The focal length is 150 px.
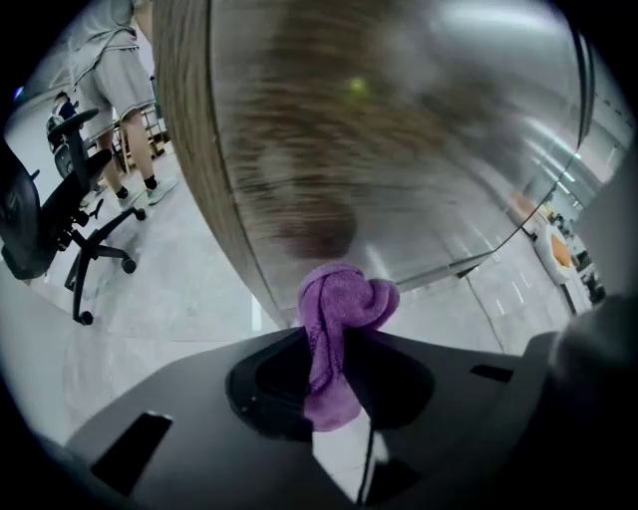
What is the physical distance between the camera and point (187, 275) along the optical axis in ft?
1.391

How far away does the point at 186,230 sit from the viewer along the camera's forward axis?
533 millimetres

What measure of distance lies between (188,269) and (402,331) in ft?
2.513

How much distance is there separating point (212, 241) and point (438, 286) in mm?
920

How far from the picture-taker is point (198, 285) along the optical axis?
41.4 cm

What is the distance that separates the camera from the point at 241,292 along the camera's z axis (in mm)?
426

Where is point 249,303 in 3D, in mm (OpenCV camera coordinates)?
(-216, 146, 412)

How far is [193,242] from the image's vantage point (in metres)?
0.504

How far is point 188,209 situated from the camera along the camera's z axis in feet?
2.009

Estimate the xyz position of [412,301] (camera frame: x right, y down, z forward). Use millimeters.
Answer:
(322, 168, 477)

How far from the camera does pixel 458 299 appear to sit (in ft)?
1.618

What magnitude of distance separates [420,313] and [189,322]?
75.2cm

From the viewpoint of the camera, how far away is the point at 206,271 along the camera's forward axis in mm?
446

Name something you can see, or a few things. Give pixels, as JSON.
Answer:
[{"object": "purple cloth", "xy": [338, 304]}]
